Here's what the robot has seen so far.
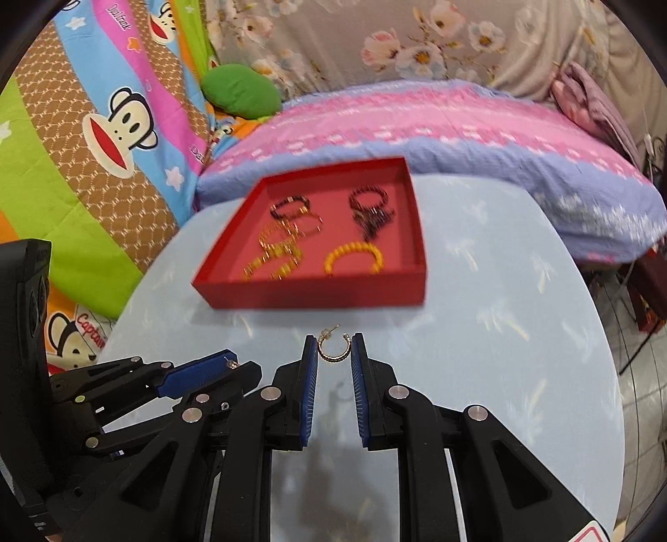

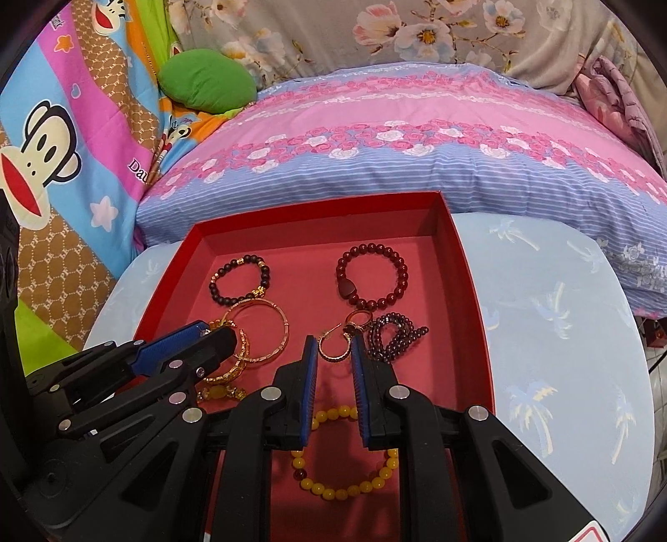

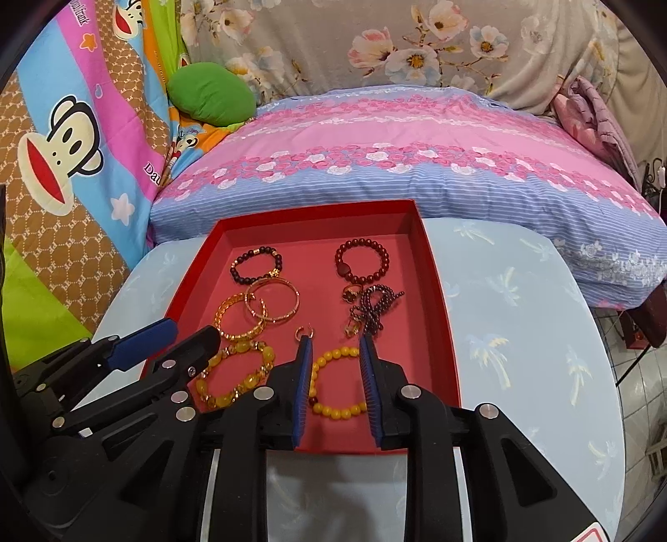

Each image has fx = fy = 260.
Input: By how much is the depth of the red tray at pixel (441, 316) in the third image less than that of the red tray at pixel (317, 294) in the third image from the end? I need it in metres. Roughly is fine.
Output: 0.06 m
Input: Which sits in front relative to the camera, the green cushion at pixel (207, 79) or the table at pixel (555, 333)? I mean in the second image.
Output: The table
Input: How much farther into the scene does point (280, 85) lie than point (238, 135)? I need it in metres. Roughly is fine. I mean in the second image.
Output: 0.31 m
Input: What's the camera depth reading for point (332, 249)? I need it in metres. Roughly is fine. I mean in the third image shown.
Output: 0.30 m
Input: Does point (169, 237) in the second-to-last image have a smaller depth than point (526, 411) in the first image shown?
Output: No
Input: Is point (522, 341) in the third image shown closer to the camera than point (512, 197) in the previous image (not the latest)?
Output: Yes
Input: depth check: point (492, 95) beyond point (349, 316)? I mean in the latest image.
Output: Yes
